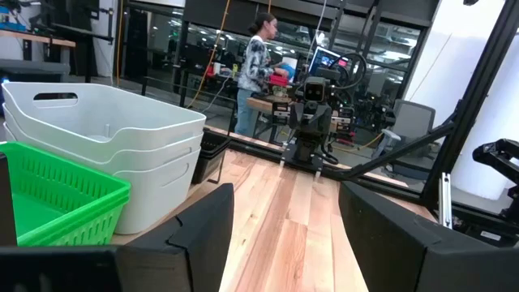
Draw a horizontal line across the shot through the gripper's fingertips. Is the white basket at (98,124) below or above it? Above
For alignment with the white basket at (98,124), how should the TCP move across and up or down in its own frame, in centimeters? 28.3 cm left, then 5.4 cm down
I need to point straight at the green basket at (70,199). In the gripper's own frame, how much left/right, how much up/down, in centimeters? 24.0 cm left, then 10.8 cm down
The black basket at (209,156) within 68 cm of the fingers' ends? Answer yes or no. Yes
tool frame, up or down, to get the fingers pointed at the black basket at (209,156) Down
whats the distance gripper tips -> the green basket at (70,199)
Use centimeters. 31.7 cm
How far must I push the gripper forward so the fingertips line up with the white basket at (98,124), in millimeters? 323 mm
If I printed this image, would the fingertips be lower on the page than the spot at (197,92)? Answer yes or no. Yes
